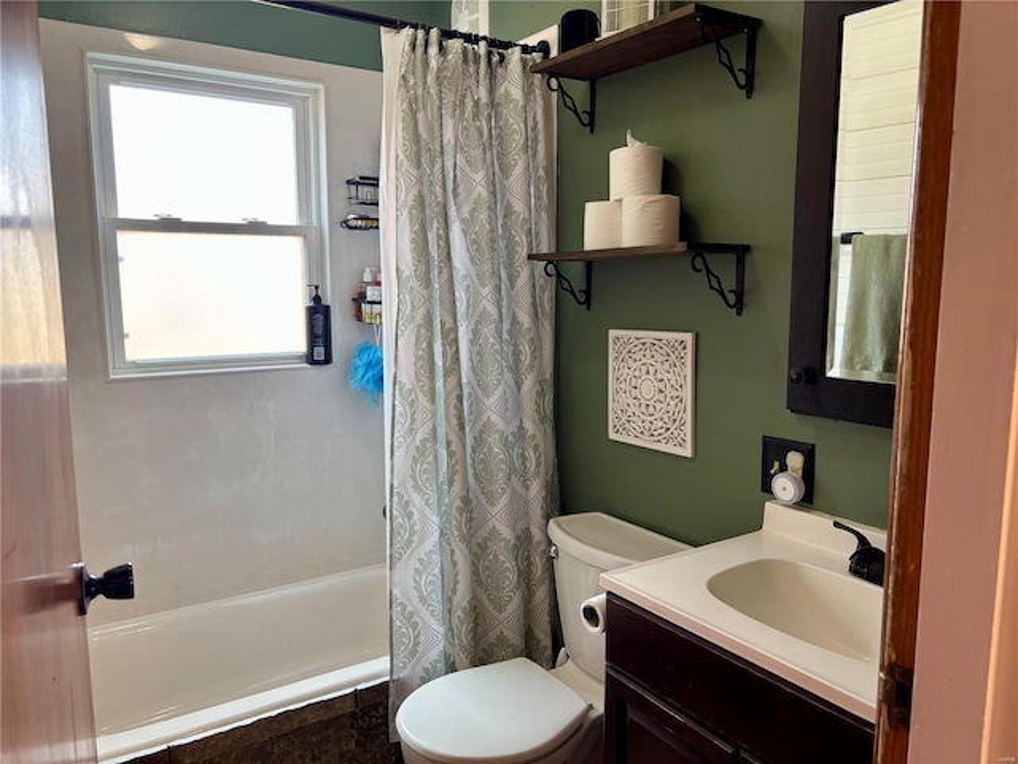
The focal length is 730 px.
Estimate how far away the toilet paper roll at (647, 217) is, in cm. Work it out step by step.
Endpoints: (621, 221), (679, 221)
Actual size: about 14.2 cm
Size in pixels = 679 - 621 = 58 px
Depth = focal length * actual size / size in pixels = 730 * 14.2 / 58 = 178.7 cm
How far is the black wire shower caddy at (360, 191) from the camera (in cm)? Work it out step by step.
Endpoints: (345, 183), (379, 183)
Actual size: about 13.1 cm
Size in pixels = 379 - 345 = 34 px
Depth = focal length * actual size / size in pixels = 730 * 13.1 / 34 = 281.3 cm
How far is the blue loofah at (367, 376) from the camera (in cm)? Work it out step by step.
Endpoints: (368, 341), (368, 398)
Actual size: about 22.6 cm
Size in pixels = 398 - 341 = 57 px
Depth = focal length * actual size / size in pixels = 730 * 22.6 / 57 = 289.4 cm
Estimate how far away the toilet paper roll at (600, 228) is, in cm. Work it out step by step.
Endpoints: (602, 200), (602, 250)
Actual size: about 12.8 cm
Size in pixels = 250 - 200 = 50 px
Depth = focal length * actual size / size in pixels = 730 * 12.8 / 50 = 186.9 cm
